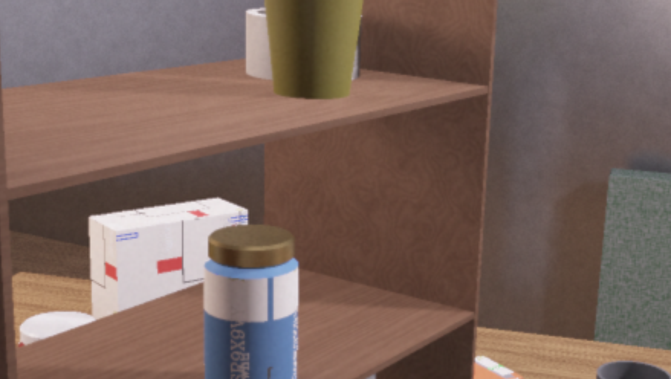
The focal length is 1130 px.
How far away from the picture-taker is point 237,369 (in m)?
0.741

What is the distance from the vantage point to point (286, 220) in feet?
3.420

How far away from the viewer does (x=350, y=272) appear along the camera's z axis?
1.009m

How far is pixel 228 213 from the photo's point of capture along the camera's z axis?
1.184 metres

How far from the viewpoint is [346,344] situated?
86.4 cm

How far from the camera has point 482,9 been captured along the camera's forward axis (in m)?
0.884
